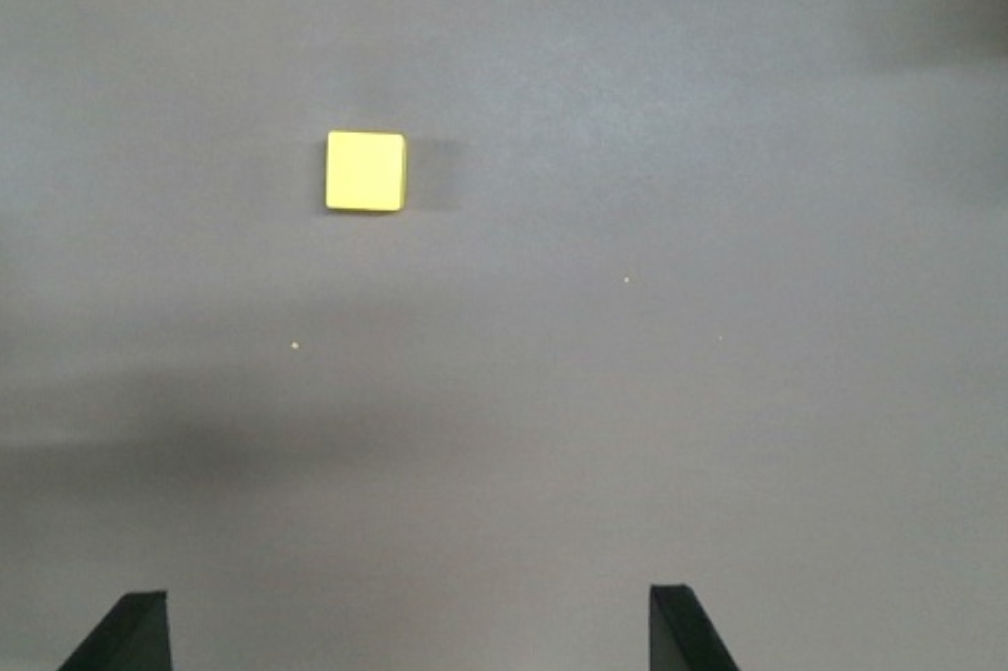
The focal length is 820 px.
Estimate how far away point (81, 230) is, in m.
0.59
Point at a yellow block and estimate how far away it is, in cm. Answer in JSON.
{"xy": [367, 160], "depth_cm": 52.7}
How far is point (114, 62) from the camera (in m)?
0.57
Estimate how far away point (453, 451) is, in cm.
61.1
